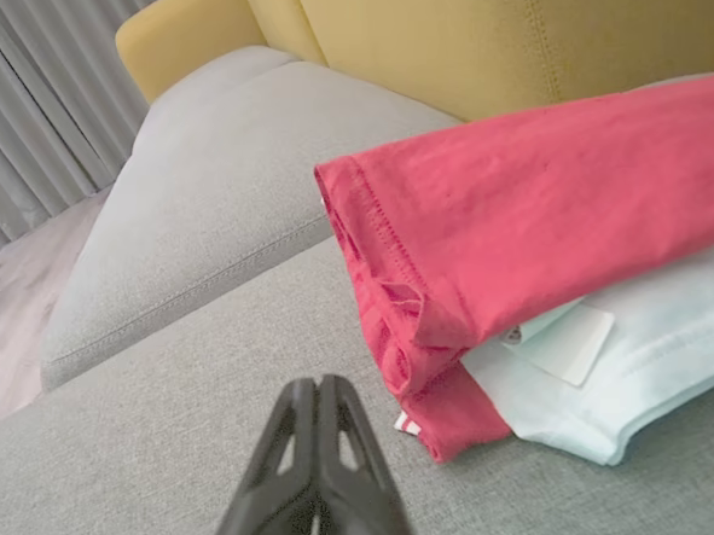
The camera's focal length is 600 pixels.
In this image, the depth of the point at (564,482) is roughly 18.3 cm.
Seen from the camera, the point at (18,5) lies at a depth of 315.1 cm.
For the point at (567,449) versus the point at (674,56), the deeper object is the point at (674,56).
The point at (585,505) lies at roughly 17.4 cm from the camera.
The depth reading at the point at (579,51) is 55.8 cm.
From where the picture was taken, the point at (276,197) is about 64.6 cm away.
